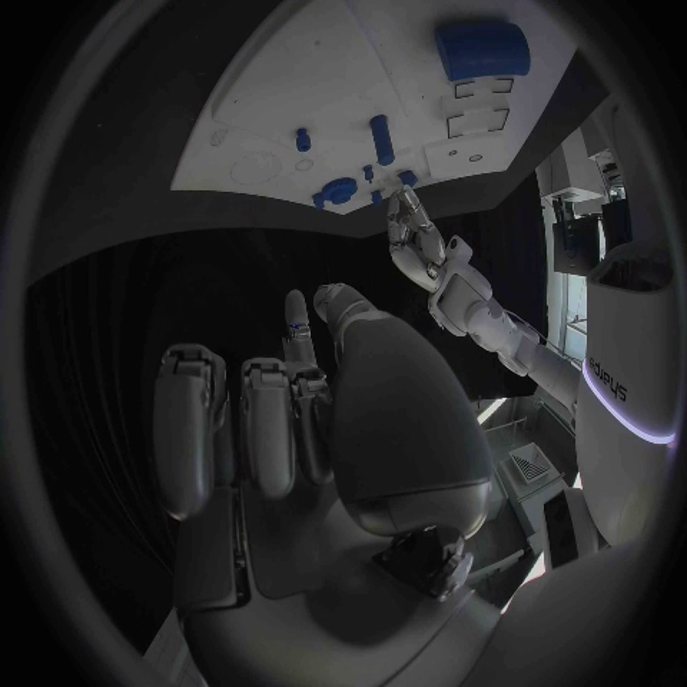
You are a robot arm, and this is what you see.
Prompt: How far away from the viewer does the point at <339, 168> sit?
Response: I'd estimate 23.4 cm.

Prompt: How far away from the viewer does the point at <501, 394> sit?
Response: I'd estimate 116.5 cm.

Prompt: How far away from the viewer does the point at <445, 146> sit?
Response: I'd estimate 18.4 cm.

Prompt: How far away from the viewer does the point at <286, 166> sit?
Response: I'd estimate 19.9 cm.

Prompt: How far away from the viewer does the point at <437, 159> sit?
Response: I'd estimate 21.9 cm.

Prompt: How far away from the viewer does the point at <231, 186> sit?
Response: I'd estimate 19.7 cm.

